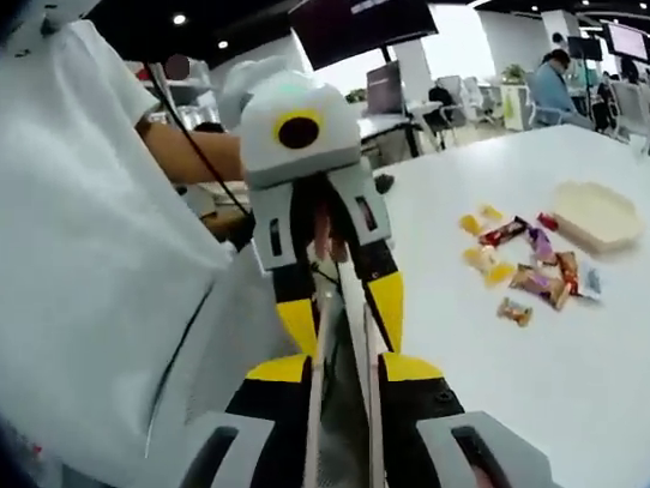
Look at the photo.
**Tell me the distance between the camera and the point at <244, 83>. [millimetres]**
126 millimeters

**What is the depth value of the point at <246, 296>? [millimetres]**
257 millimeters

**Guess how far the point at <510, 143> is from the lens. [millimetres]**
648 millimeters

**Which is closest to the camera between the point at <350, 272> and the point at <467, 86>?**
the point at <350, 272>

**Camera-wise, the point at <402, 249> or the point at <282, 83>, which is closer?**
the point at <282, 83>

